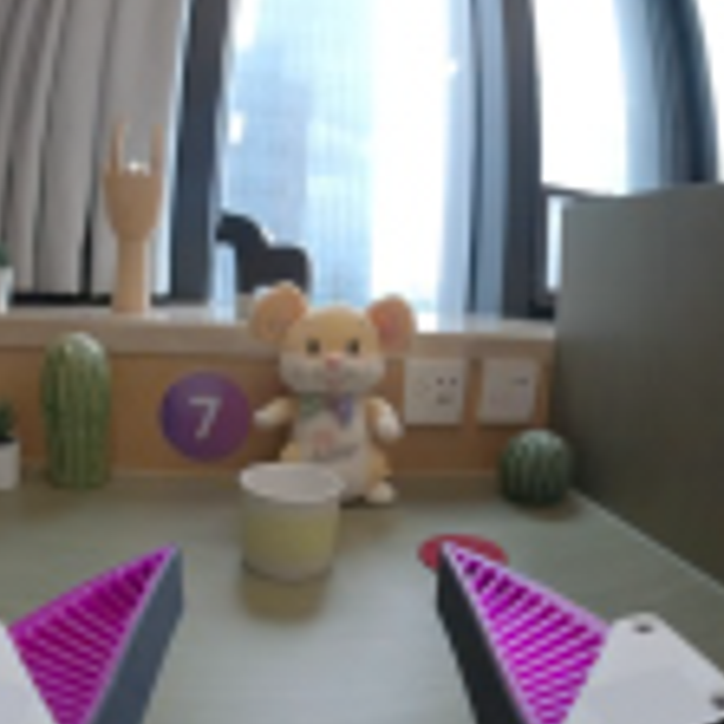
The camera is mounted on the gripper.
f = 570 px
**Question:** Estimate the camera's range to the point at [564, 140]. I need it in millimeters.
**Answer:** 1437 mm

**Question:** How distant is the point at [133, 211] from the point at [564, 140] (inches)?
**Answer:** 47.3 in

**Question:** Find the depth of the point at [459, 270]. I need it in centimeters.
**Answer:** 148.9 cm

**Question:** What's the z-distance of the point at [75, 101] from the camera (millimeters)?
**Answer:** 855 mm

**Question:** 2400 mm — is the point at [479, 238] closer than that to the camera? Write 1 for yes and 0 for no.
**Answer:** 1

